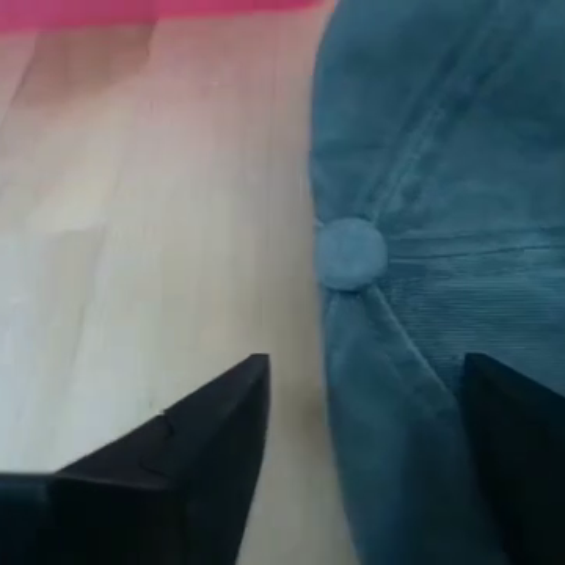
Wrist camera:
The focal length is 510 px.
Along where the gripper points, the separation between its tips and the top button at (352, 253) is 1.6 cm.
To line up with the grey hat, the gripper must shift right.
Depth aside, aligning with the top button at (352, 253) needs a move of 0.2 cm to the left and 2.3 cm up.
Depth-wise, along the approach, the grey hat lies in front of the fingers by 3.2 cm.
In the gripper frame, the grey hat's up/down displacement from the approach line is 4.1 cm up.
